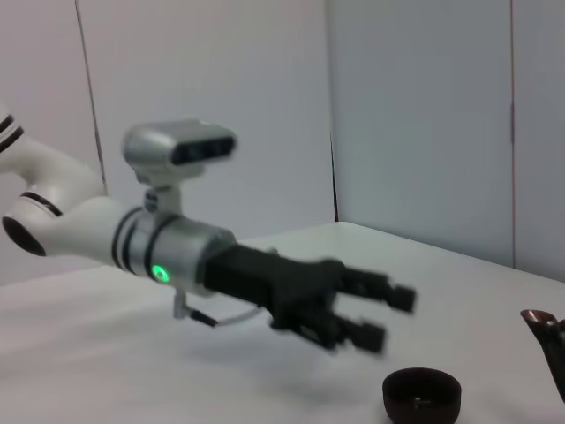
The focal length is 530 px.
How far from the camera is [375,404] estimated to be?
0.39 metres

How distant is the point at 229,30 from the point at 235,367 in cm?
57.2

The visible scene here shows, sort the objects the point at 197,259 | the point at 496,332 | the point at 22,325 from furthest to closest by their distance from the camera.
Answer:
1. the point at 22,325
2. the point at 496,332
3. the point at 197,259

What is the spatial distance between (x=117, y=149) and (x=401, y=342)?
20.42 inches

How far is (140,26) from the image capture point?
2.577ft

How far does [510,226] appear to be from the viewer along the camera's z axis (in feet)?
2.21

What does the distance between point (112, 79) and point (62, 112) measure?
8.5cm

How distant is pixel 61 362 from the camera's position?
0.50 metres

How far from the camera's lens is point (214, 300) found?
0.63 meters

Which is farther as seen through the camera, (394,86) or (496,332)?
(394,86)

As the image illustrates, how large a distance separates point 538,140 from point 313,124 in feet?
1.35

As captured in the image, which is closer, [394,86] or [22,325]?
[22,325]

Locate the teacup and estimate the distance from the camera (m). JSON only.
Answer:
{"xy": [422, 395], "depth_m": 0.370}

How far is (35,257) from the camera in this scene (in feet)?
2.53

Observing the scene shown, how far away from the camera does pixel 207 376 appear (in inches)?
17.78

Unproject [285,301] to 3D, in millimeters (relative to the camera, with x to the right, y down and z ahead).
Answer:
(-2, 61, 366)

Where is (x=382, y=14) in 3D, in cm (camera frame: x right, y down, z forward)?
(14.0, -29.5, 80.0)

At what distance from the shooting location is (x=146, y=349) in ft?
1.69
